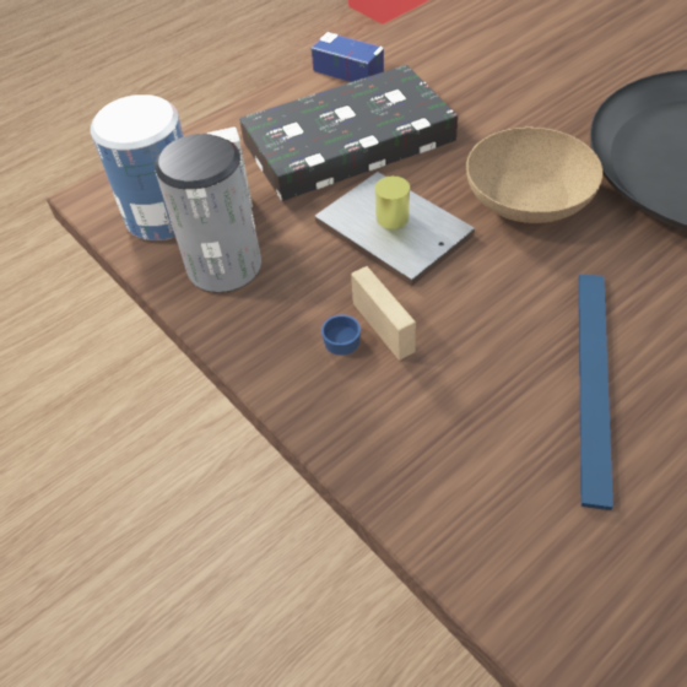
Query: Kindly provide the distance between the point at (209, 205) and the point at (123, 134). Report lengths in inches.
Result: 4.5
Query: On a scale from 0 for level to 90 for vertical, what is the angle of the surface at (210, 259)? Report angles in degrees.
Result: 90
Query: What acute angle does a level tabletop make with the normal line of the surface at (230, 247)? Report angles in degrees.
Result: 0
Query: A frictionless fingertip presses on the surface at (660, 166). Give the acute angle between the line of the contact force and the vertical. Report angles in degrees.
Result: 0
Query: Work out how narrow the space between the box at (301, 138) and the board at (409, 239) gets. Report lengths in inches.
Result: 0.6
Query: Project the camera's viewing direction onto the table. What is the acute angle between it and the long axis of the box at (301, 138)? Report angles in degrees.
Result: 69
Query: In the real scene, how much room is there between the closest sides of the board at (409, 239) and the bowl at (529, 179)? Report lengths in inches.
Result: 0.8
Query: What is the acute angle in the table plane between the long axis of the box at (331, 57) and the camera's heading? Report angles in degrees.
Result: 55
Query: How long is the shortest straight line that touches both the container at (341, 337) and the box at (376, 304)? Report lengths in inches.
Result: 0.5
